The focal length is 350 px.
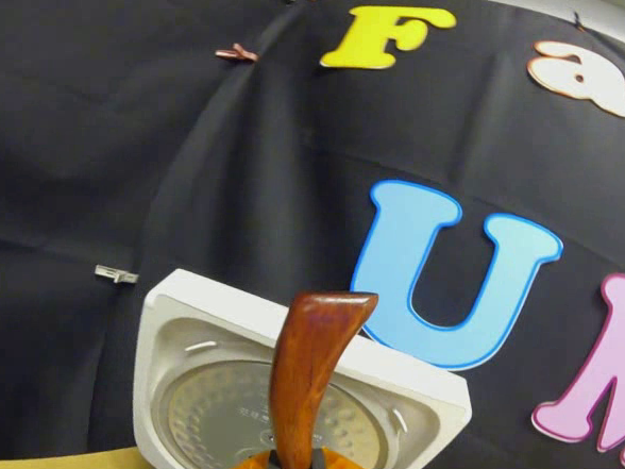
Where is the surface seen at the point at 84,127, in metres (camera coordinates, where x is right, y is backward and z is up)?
(-0.525, -0.646, 0.323)

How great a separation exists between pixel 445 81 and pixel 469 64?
82 mm

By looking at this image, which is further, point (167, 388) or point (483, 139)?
point (483, 139)

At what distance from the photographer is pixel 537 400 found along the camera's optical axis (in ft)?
1.203

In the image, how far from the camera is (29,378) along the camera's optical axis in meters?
0.601

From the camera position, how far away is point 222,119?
0.714 metres

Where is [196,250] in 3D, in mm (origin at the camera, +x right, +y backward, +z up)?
(-229, -649, -30)

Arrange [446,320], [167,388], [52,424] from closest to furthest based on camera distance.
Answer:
[167,388], [446,320], [52,424]

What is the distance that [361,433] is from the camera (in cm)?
17.2

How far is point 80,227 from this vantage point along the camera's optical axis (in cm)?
66.2

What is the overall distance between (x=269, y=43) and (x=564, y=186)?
74.4 cm

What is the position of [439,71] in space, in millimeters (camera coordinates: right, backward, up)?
(256, -592, 390)

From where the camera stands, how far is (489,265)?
46.5cm

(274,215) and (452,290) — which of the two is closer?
(452,290)

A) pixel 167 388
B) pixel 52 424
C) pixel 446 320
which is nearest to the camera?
pixel 167 388

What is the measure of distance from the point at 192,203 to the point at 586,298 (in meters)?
0.734

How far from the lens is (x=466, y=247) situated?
1.604ft

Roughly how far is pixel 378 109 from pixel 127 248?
0.627 meters

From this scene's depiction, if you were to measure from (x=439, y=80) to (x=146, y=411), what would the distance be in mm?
735

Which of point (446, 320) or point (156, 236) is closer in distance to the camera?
point (446, 320)

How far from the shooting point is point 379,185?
57.8 centimetres

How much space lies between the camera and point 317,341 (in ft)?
0.313

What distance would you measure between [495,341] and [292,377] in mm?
449
